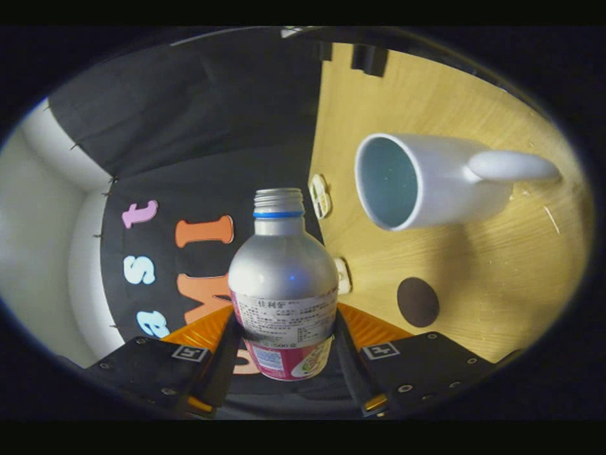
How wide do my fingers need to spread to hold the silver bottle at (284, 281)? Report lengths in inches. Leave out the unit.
2.3
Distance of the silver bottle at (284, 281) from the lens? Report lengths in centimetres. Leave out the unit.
9.6
